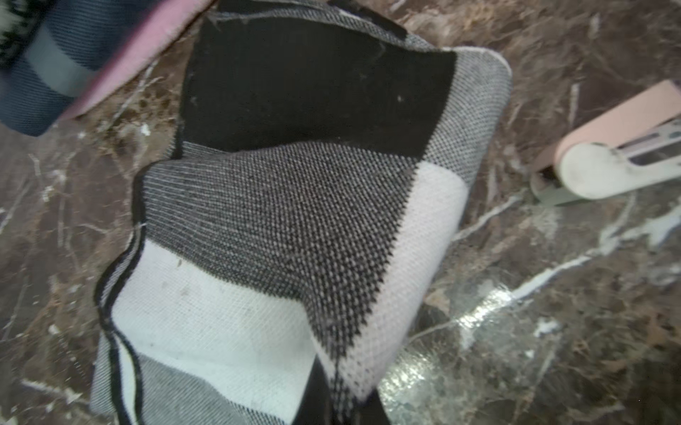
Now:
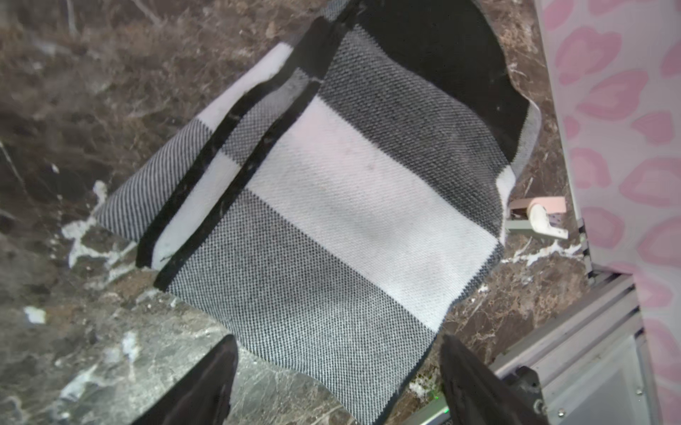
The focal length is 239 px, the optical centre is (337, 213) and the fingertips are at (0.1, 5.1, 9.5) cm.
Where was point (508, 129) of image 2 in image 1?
[422, 111]
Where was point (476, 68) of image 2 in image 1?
[324, 82]
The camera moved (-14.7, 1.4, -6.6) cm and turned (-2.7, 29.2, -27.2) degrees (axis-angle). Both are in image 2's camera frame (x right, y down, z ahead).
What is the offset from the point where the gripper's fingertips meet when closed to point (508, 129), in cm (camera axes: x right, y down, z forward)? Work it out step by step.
Match in image 1: (422, 111)
Lens distortion: small
Without the rotation = (422, 111) rotated by (2.7, -29.2, 27.2) degrees = (338, 127)
Parallax in x = 338 - 508 = -170 px
Pixels from centre = 338 - 337 = 1 px
Depth = (focal length · move right - pixels from centre · move ahead) / parallax = (239 · (-14.7) - 1 · (-6.6)) / (-170) = (-3513.3 - (-6.6)) / (-170) = -3506.7 / (-170) = 20.6 cm
Right of the camera ≈ 14.7 cm
Down from the camera ≈ -6.8 cm
Offset = (right, down, depth) - fingertips = (14.7, -6.8, 20.6) - (0.1, 5.1, 9.5) = (14.6, -11.9, 11.1) cm
Between the fingers? no
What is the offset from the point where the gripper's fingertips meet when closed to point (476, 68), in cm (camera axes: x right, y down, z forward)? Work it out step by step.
Match in image 1: (324, 82)
Lens distortion: small
Without the rotation = (324, 82) rotated by (2.7, -29.2, 27.2) degrees = (269, 32)
Parallax in x = 269 - 476 = -207 px
Pixels from centre = 269 - 337 = -68 px
Depth = (focal length · move right - pixels from centre · move ahead) / parallax = (239 · (-14.7) - (-68) · (-6.6)) / (-207) = (-3513.3 - 448.8) / (-207) = -3962.1 / (-207) = 19.1 cm
Right of the camera ≈ 11.1 cm
Down from the camera ≈ -10.8 cm
Offset = (right, down, depth) - fingertips = (11.1, -10.8, 19.1) - (0.1, 5.1, 9.5) = (11.0, -15.9, 9.6) cm
Between the fingers? no
